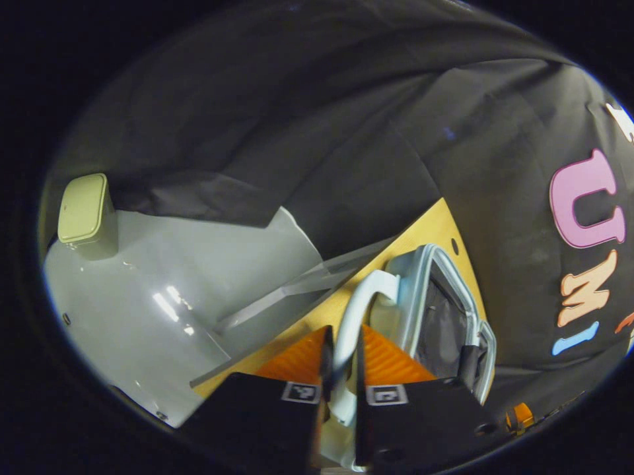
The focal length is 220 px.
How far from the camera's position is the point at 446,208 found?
0.607 m

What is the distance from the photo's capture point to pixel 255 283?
2.850 ft

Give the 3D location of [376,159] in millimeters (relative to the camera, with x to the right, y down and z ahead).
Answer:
(199, -314, 672)

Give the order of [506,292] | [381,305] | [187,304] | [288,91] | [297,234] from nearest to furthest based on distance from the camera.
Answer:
[381,305] → [288,91] → [506,292] → [187,304] → [297,234]

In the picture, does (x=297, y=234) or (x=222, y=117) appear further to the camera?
(x=297, y=234)

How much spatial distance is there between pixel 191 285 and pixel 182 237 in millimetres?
216

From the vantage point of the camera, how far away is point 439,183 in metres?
0.588

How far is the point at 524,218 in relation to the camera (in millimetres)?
395

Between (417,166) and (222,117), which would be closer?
(222,117)

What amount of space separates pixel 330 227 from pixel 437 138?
0.627 metres

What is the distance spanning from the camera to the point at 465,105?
1.289 ft

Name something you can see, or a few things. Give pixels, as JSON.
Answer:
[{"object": "suitcase handle", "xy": [359, 310]}]

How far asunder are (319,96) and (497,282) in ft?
2.843

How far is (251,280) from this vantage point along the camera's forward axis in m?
0.864

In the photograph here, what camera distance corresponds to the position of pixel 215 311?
28.66 inches

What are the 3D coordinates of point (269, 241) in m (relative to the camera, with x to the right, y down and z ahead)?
(-0.223, 0.018, 0.975)

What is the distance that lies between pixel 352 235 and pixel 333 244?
0.137 metres

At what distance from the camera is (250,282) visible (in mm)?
859
